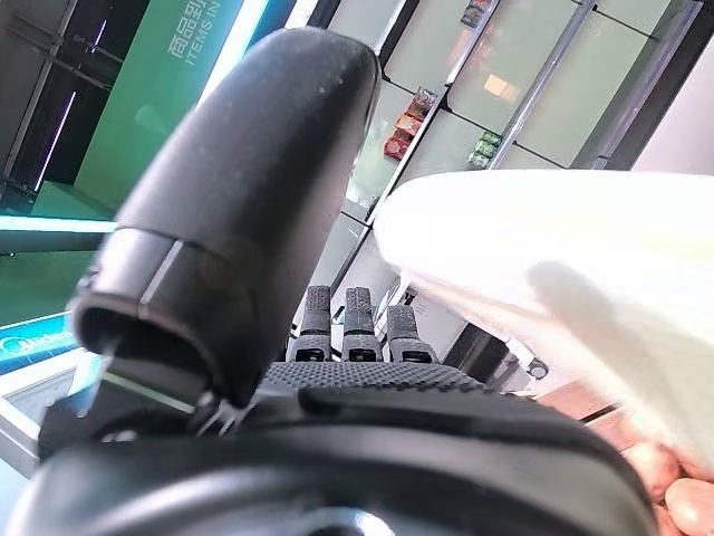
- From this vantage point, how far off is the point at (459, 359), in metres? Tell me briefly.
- 1.59 m.
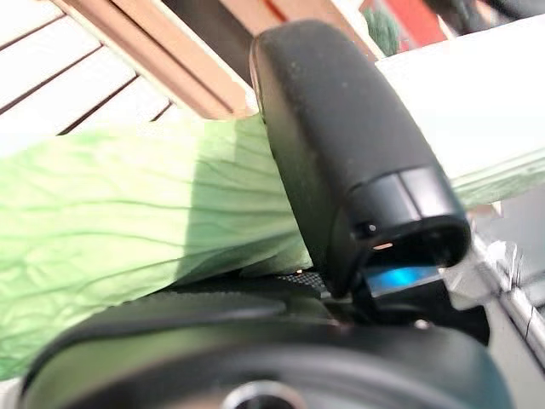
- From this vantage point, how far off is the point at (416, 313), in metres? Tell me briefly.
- 0.06 m.
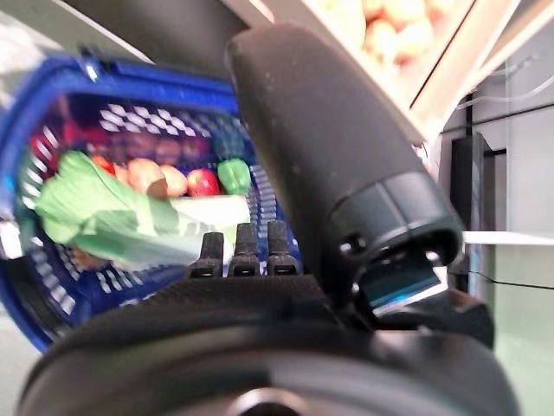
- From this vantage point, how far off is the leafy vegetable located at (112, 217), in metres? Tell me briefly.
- 0.32 m.
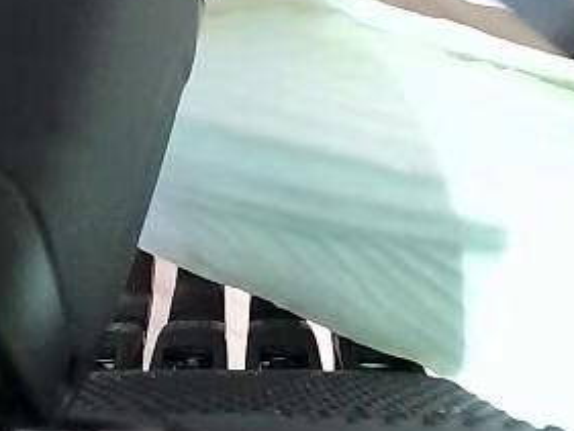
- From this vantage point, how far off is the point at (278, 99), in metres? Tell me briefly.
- 0.14 m.
